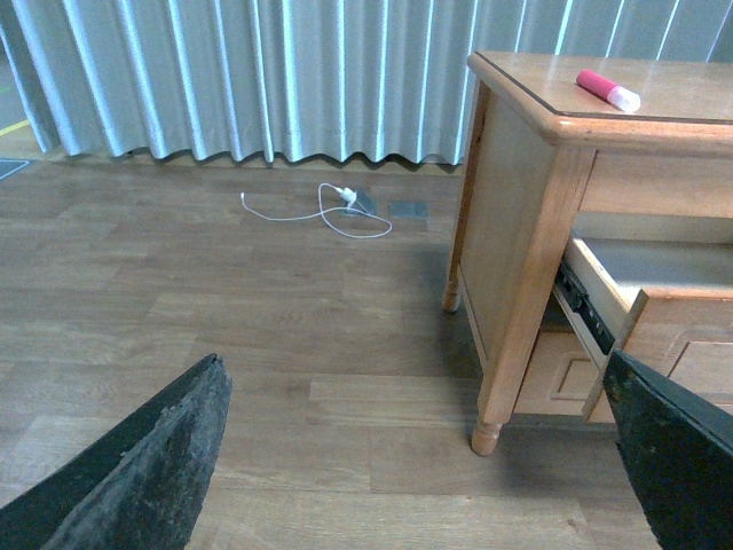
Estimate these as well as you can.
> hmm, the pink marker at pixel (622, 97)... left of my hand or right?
Right
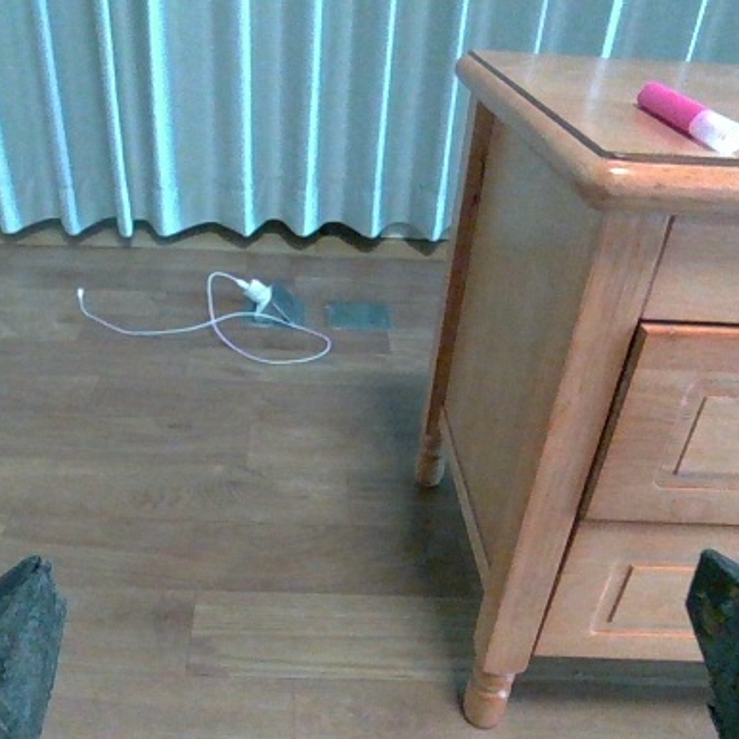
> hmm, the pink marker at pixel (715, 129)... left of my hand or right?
Right
